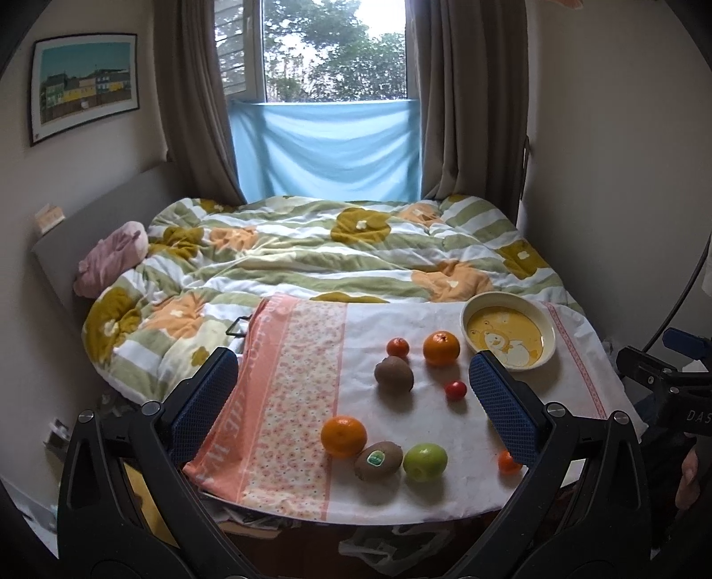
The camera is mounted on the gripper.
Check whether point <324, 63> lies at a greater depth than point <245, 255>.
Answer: Yes.
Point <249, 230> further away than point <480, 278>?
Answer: Yes.
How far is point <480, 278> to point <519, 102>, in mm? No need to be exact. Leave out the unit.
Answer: 1072
